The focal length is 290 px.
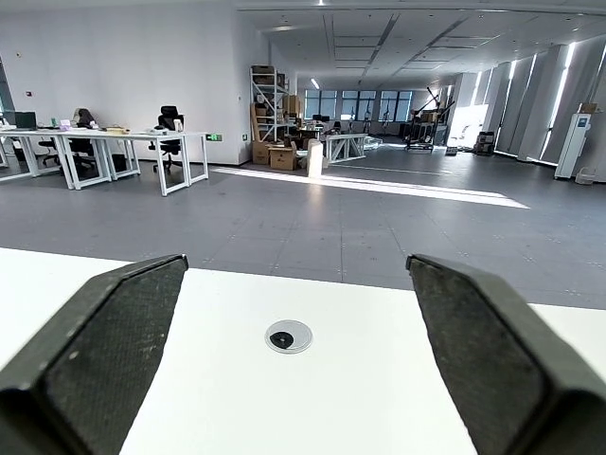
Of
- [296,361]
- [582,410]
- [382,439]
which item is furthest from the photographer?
[296,361]

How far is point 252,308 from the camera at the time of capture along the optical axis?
15.94 inches

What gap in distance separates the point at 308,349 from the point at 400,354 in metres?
0.107

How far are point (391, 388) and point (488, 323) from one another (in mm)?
271

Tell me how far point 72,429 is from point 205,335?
32.2 cm

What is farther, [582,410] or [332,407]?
[332,407]

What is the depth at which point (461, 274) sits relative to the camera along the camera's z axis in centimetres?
7.1

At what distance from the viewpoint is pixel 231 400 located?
0.275 m

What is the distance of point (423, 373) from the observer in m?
0.313

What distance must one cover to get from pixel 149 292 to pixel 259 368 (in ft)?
0.861

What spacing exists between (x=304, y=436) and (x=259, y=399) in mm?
54

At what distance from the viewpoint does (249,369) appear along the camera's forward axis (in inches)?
12.23

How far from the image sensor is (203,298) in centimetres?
42.4

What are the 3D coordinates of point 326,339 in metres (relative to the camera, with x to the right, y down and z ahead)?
(0.033, 0.116, 0.354)

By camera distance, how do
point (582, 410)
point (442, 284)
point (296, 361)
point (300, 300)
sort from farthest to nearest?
point (300, 300), point (296, 361), point (442, 284), point (582, 410)

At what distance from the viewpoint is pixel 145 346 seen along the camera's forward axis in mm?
75

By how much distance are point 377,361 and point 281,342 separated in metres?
0.112

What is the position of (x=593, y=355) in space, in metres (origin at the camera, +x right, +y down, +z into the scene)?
(0.354, 0.132, 0.340)

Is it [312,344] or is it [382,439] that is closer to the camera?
[382,439]

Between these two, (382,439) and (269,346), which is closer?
(382,439)

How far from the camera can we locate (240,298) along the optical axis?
428 millimetres

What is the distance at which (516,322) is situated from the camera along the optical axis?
0.056m

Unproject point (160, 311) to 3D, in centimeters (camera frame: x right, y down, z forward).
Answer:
(-4.0, 1.9, 8.3)
